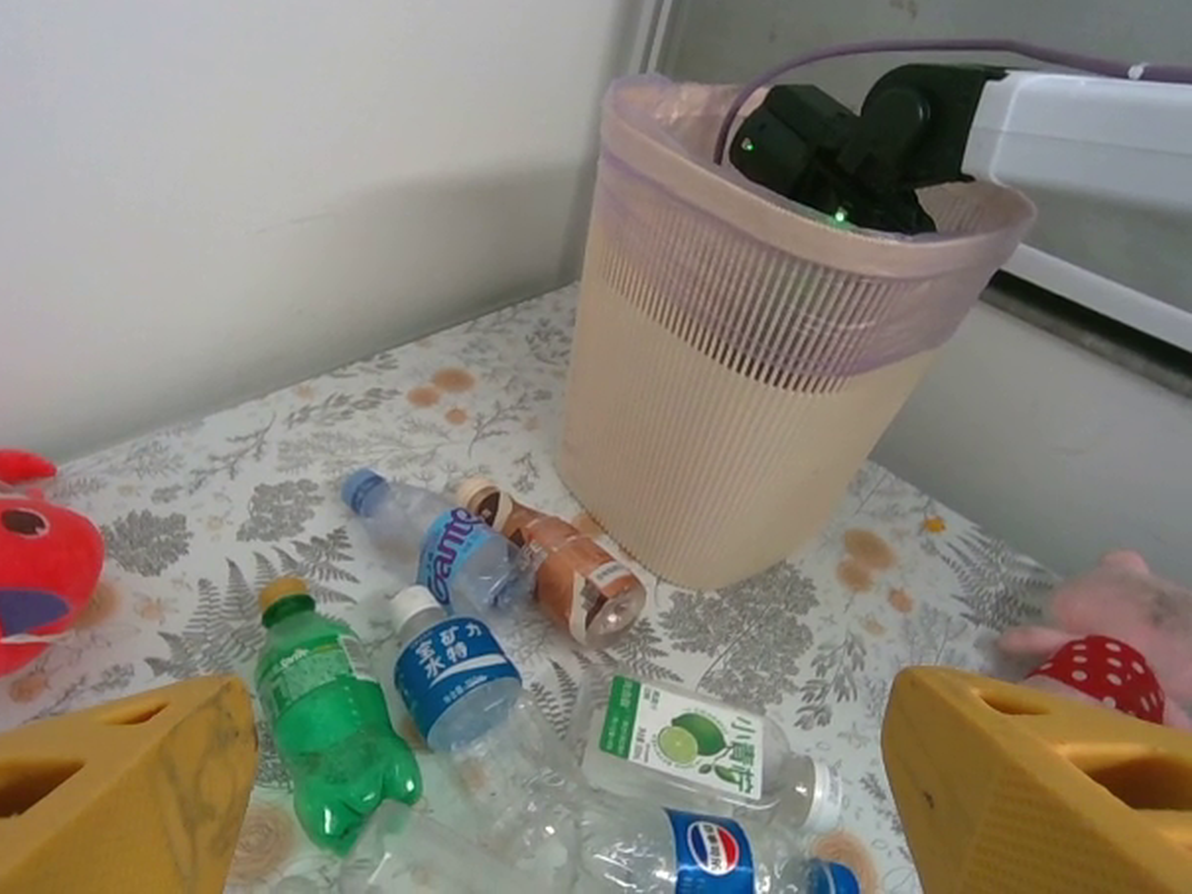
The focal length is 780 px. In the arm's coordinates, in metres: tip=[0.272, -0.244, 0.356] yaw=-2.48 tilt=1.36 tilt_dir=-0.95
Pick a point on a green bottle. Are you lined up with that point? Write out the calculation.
Green bottle: at (335, 727)
Where the gripper would land if lowered straight down: below the picture
Offset right in the picture ≈ -0.071 m
Offset up in the picture ≈ 0.168 m
Picture right, in the arm's axes = (cos(yaw), sin(yaw)) = (cos(-2.48), sin(-2.48)) = (-0.789, -0.614)
Picture up, in the arm's axes = (-sin(yaw), cos(yaw)) = (0.614, -0.789)
Move = offset right * picture right + offset up * picture up = -0.071 * (-0.789, -0.614) + 0.168 * (0.614, -0.789) = (0.159, -0.089) m
New position = tip + move = (0.272, -0.244) + (0.159, -0.089) = (0.431, -0.333) m
Length of the move = sqrt(0.159^2 + (-0.089)^2) = 0.182 m
Lined up (within 0.02 m)? 0.182 >= 0.02, so no
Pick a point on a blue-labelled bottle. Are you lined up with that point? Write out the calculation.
Blue-labelled bottle: at (448, 668)
Where the gripper would land if lowered straight down: below the picture
Offset right in the picture ≈ -0.017 m
Offset up in the picture ≈ 0.203 m
Picture right, in the arm's axes = (cos(yaw), sin(yaw)) = (cos(-2.48), sin(-2.48)) = (-0.789, -0.614)
Picture up, in the arm's axes = (-sin(yaw), cos(yaw)) = (0.614, -0.789)
Move = offset right * picture right + offset up * picture up = -0.017 * (-0.789, -0.614) + 0.203 * (0.614, -0.789) = (0.138, -0.150) m
New position = tip + move = (0.272, -0.244) + (0.138, -0.150) = (0.410, -0.394) m
Length of the move = sqrt(0.138^2 + (-0.150)^2) = 0.204 m
Lined up (within 0.02 m)? 0.204 >= 0.02, so no
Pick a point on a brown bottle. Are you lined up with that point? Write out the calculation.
Brown bottle: at (572, 570)
Where the gripper would land if lowered straight down: below the picture
Offset right in the picture ≈ 0.054 m
Offset up in the picture ≈ 0.289 m
Picture right, in the arm's axes = (cos(yaw), sin(yaw)) = (cos(-2.48), sin(-2.48)) = (-0.789, -0.614)
Picture up, in the arm's axes = (-sin(yaw), cos(yaw)) = (0.614, -0.789)
Move = offset right * picture right + offset up * picture up = 0.054 * (-0.789, -0.614) + 0.289 * (0.614, -0.789) = (0.135, -0.261) m
New position = tip + move = (0.272, -0.244) + (0.135, -0.261) = (0.407, -0.505) m
Length of the move = sqrt(0.135^2 + (-0.261)^2) = 0.294 m
Lined up (within 0.02 m)? 0.294 >= 0.02, so no
